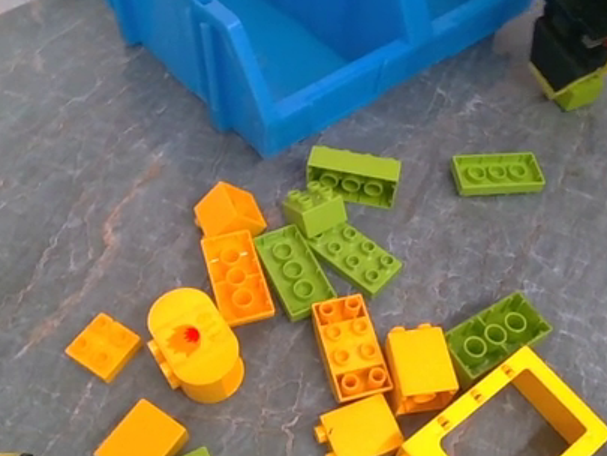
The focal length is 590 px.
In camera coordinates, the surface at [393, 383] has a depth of 33 cm.
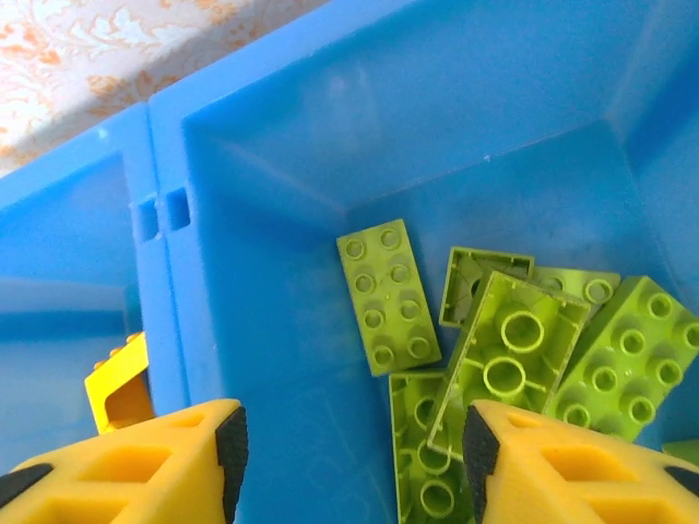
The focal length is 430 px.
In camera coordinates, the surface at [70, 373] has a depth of 22 cm.
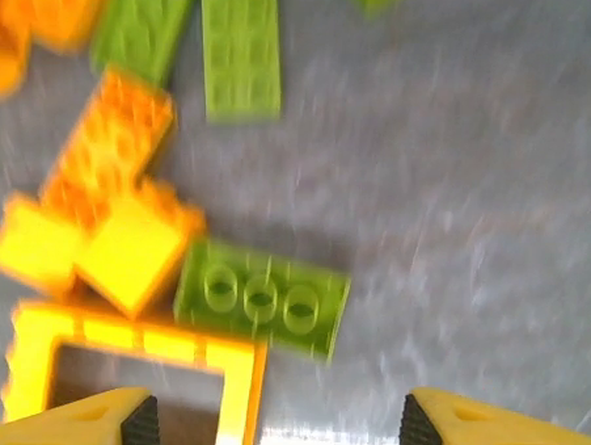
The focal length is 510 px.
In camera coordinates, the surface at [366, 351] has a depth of 21 cm.
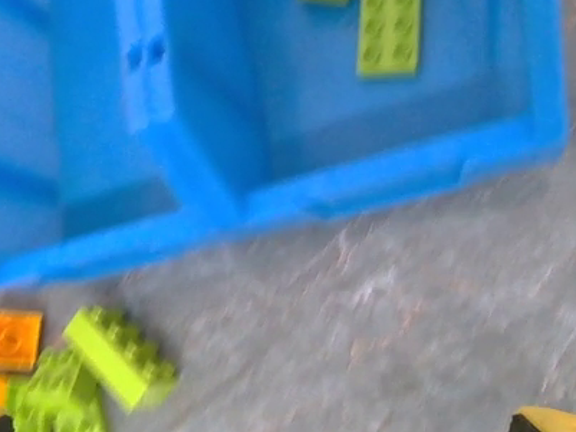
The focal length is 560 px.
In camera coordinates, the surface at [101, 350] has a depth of 30 cm.
